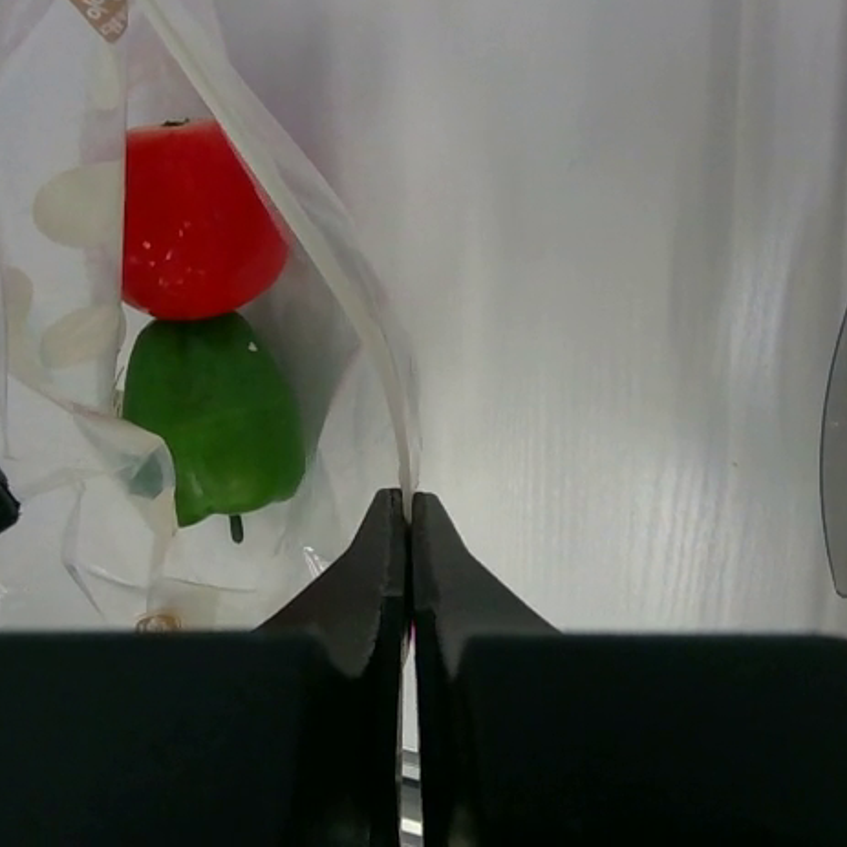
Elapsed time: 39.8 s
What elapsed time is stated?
The stated elapsed time is 39.8 s.

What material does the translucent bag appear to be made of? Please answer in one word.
Plastic

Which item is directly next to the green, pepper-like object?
The rounded red object

lateral offset of the red toy located at x=200, y=218 from the gripper fingers (mm)? Reply in plain English.
Seen from the wrist camera, the red toy located at x=200, y=218 is offset from the fingertips by 77mm to the left.

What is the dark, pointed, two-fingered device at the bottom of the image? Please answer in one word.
Gripper

